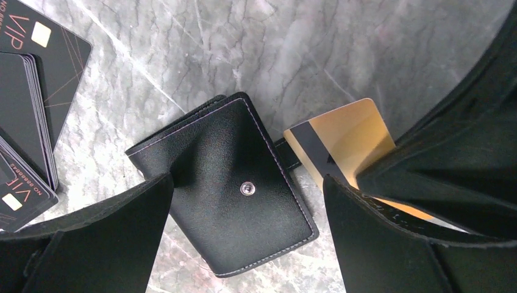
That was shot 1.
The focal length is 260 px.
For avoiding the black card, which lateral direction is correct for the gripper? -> right
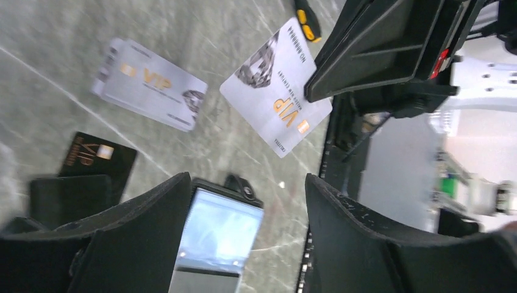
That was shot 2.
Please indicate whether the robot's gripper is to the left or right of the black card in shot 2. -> right
